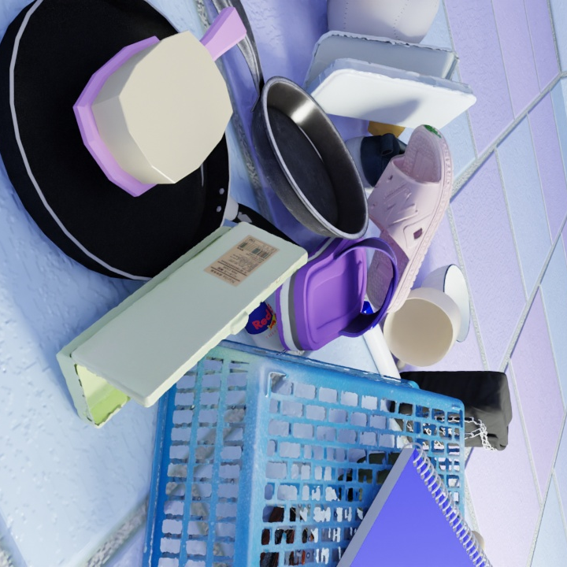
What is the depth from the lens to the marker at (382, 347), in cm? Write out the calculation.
Opposite edges: (372, 327), (393, 377)
Real size across the view ≈ 6.9 cm
Apparent size = √((393 - 372)² + (377 - 327)²) = 54 px
Focal length ≈ 720 px
Distance from the camera = focal length · real size / apparent size = 720 · 6.9 / 54 = 92.0 cm
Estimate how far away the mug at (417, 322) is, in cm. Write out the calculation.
Opposite edges: (422, 287), (422, 367)
Real size across the view ≈ 11.0 cm
Apparent size = 367 - 287 = 80 px
Distance from the camera = focal length · real size / apparent size = 720 · 11.0 / 80 = 99.0 cm
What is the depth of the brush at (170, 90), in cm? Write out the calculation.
Opposite edges: (75, 101), (245, 37)
Real size across the view ≈ 14.2 cm
Apparent size = √((245 - 75)² + (101 - 37)²) = 182 px
Distance from the camera = focal length · real size / apparent size = 720 · 14.2 / 182 = 56.2 cm
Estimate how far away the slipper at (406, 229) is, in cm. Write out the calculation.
Opposite edges: (439, 134), (368, 299)
Real size across the view ≈ 21.8 cm
Apparent size = √((439 - 368)² + (299 - 134)²) = 180 px
Distance from the camera = focal length · real size / apparent size = 720 · 21.8 / 180 = 87.2 cm
